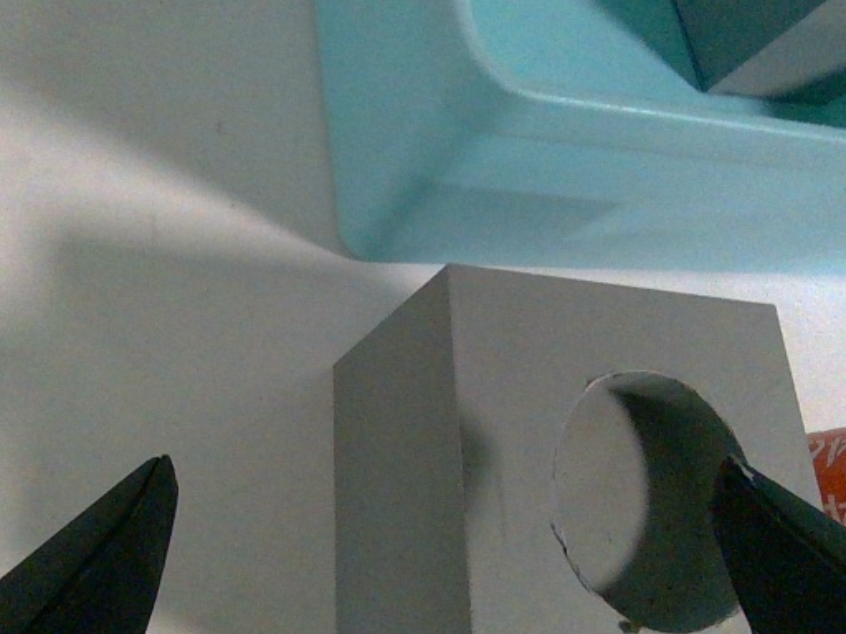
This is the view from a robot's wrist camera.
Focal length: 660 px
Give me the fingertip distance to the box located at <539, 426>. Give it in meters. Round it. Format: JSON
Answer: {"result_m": 0.03}
